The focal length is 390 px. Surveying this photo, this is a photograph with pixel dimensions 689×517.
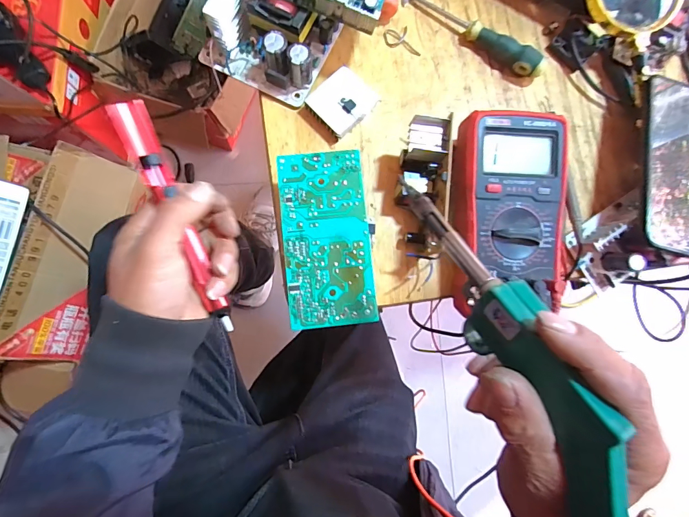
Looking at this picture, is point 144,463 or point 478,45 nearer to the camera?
point 144,463

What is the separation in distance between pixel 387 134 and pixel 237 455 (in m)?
0.377

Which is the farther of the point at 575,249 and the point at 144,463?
the point at 575,249

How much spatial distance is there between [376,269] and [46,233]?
47.9 centimetres

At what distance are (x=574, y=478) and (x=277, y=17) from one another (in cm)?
39.5

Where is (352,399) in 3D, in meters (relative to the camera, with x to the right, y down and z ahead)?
(0.011, 0.192, 0.535)

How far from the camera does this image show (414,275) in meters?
0.369

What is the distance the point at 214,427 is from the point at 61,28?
71.6cm

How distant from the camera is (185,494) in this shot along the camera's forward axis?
383 millimetres

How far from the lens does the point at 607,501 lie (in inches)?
6.75

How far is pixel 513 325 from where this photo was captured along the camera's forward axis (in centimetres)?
19.2

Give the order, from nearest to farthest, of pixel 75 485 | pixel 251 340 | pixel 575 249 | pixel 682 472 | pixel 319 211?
pixel 75 485 < pixel 319 211 < pixel 575 249 < pixel 251 340 < pixel 682 472

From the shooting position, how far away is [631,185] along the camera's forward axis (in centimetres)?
38.1

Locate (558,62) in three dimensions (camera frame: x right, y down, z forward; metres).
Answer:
(0.219, -0.200, 0.399)

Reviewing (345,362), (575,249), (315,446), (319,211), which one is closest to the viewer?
(319,211)

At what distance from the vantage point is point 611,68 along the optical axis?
400 mm

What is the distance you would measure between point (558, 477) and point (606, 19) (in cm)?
39.5

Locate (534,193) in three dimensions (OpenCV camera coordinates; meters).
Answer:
(0.164, -0.056, 0.337)

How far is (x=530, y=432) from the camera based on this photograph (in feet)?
0.605

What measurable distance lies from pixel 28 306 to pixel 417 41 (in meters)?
0.606

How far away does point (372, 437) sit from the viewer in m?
0.515

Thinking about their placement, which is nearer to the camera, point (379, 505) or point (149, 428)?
point (149, 428)

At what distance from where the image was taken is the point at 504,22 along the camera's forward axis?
40.4 cm
